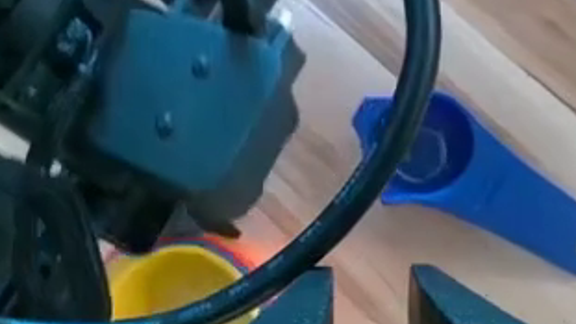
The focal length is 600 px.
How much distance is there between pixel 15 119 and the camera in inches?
7.33

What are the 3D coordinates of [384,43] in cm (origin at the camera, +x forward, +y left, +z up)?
(31.1, -5.0, 6.1)

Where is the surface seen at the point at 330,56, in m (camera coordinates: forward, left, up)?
(0.317, -0.023, 0.055)

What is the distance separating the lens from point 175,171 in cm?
17.1

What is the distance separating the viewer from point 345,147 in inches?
12.26

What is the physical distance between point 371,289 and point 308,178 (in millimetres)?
66

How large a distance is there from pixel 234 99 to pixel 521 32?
0.619 feet

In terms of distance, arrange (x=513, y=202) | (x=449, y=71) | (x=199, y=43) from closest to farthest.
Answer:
(x=199, y=43)
(x=513, y=202)
(x=449, y=71)

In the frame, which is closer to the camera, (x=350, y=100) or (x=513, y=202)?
(x=513, y=202)

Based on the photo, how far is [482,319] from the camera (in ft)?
0.260

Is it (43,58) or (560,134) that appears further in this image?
(560,134)

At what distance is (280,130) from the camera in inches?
7.04

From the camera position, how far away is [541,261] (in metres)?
0.283

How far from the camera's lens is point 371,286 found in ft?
0.990

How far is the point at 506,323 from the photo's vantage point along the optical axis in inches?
3.06

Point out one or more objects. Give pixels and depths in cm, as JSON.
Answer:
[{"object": "lone blue cup", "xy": [458, 176], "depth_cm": 27.7}]

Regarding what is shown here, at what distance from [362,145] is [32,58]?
15.6 cm

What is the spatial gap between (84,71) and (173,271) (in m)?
0.125
